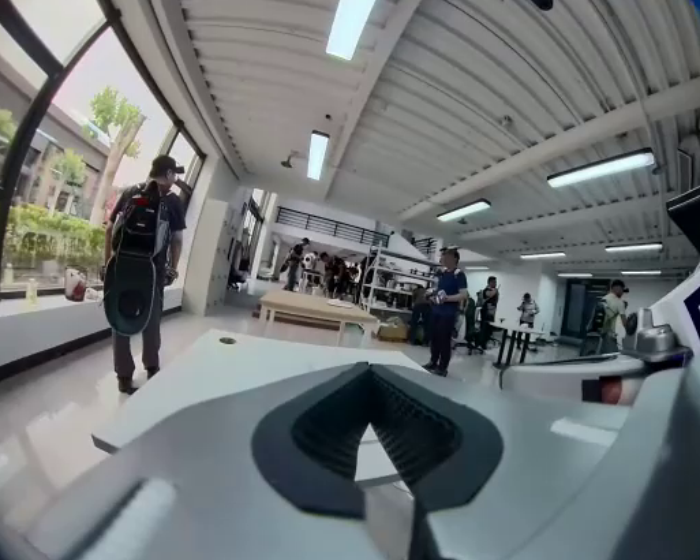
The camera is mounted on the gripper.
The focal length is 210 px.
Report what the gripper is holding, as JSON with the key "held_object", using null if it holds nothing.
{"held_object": null}
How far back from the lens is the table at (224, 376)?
0.44 metres
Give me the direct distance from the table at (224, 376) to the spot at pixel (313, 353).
0.34 metres
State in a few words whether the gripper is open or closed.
Closed, or nearly so, at the tips
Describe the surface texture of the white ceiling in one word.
Corrugated
